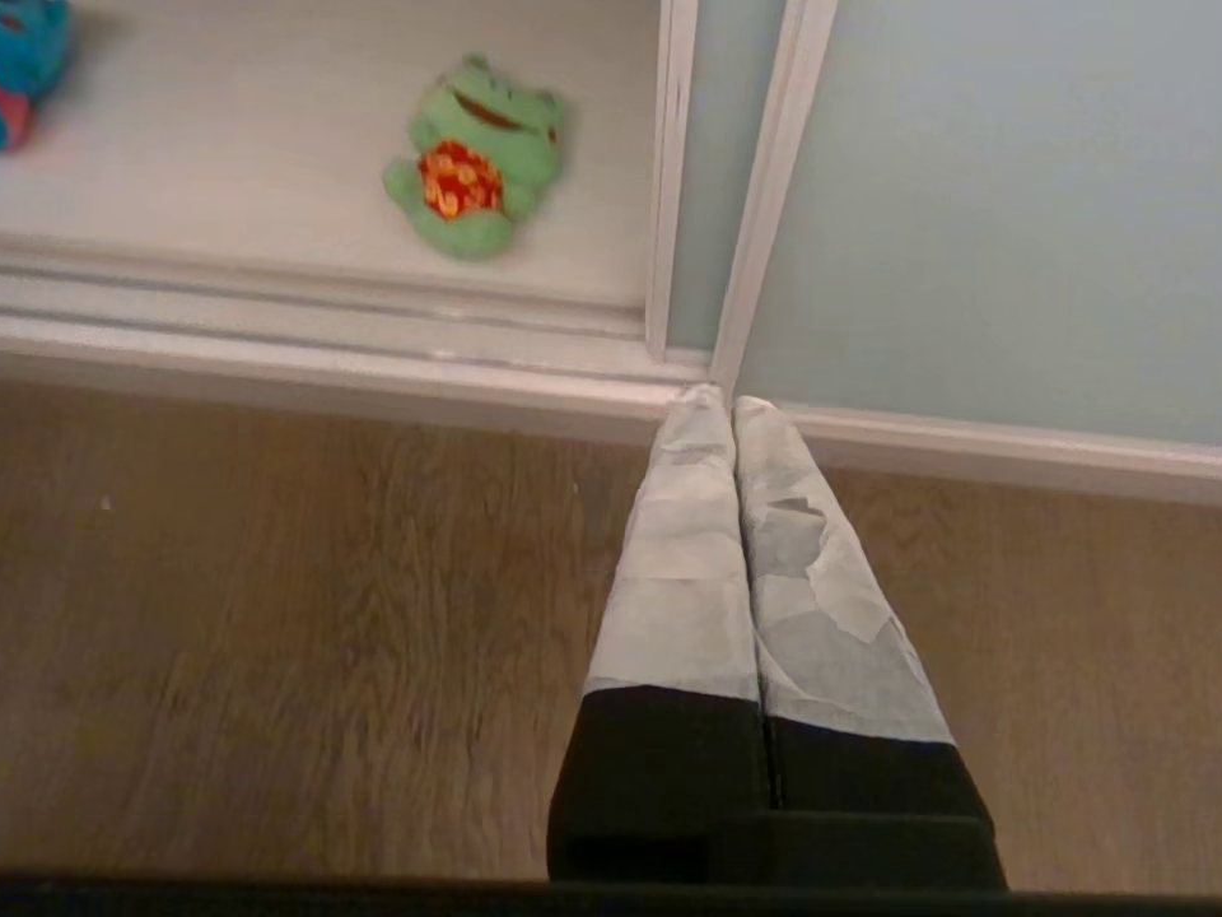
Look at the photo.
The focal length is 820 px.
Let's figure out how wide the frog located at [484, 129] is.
12.7cm.
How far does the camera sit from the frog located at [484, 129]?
68.5cm.
